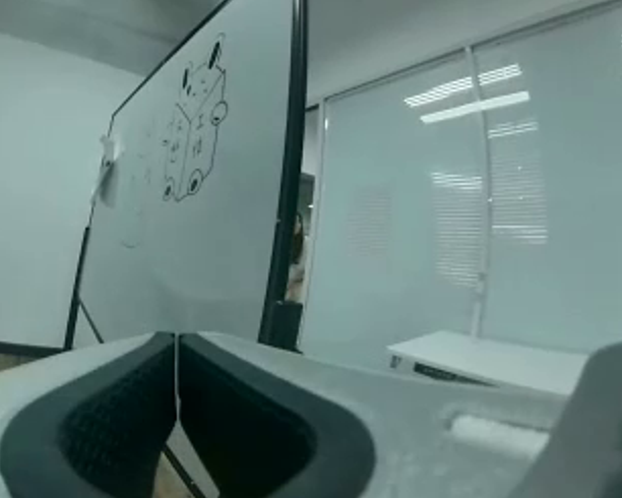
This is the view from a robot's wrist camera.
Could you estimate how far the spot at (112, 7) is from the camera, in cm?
Approximately 185.2 cm.

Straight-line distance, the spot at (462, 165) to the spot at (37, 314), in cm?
Approximately 303.6 cm.

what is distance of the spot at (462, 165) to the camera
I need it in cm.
Approximately 177.6 cm.

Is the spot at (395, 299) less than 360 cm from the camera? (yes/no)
Yes.

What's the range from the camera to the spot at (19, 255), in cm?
Approximately 156.7 cm.

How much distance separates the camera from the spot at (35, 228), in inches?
Approximately 64.3 in.

